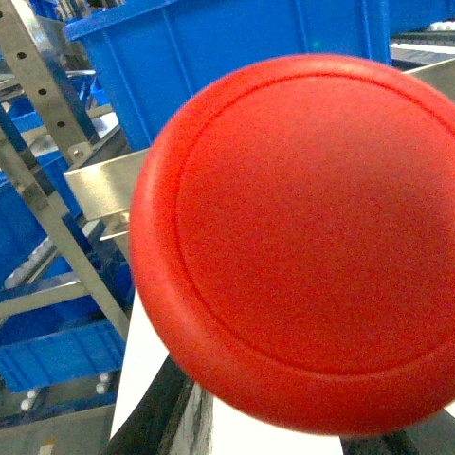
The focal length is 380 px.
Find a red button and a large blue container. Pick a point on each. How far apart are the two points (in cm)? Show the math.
Red button: at (329, 242), depth ≈ 6.2 cm
Large blue container: at (234, 48), depth ≈ 41.2 cm
Difference across the image ≈ 20.5 cm
Depth difference = 41.2 − 6.2 = 35.0 cm
Distance = √(difference across the image² + depth difference²) = √(20.5² + 35.0²) = 40.6 cm
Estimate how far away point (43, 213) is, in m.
0.621
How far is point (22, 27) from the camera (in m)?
0.498
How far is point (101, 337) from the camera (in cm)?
102.6
